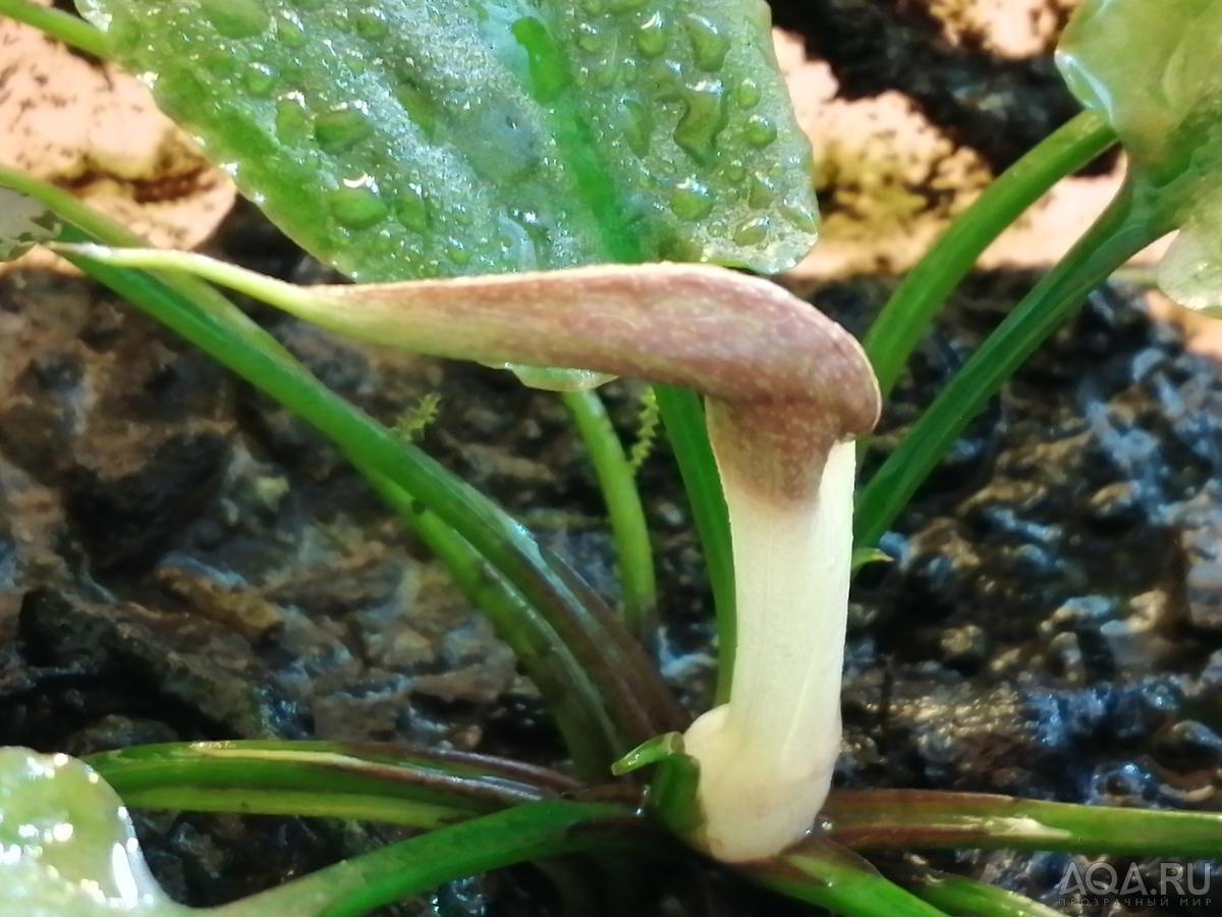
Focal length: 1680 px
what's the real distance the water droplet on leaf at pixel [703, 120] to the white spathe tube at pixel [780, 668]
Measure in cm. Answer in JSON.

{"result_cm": 3.2}

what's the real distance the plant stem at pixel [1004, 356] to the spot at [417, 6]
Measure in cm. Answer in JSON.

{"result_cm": 4.6}

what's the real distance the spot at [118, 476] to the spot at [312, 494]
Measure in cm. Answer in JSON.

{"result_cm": 1.6}

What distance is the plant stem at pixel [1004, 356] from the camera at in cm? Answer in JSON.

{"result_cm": 11.3}

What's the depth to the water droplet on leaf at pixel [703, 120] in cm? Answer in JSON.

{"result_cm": 9.8}

